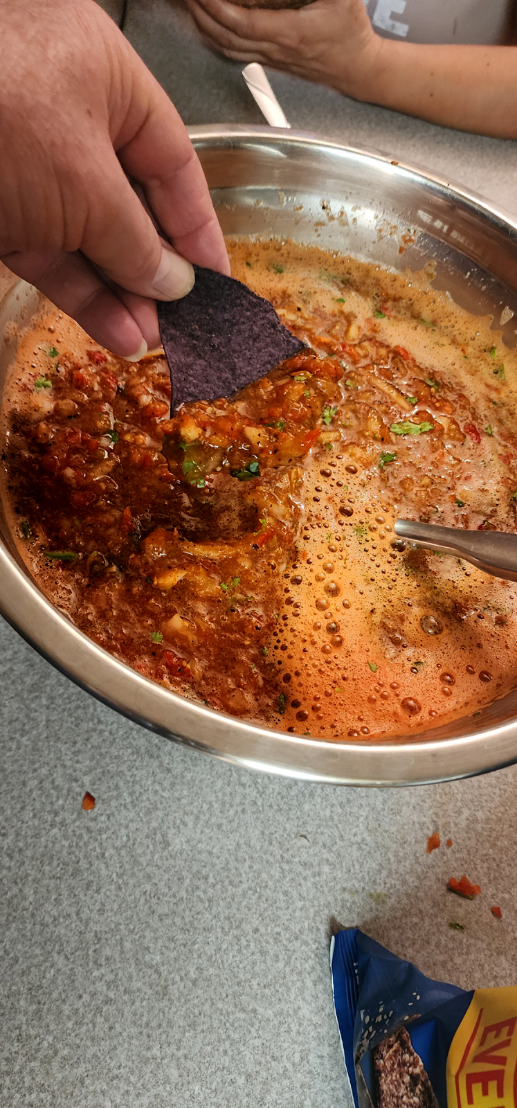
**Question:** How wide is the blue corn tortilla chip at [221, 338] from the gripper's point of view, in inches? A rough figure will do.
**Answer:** roughly 2 inches

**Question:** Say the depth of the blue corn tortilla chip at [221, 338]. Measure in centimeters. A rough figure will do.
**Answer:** roughly 28 centimeters

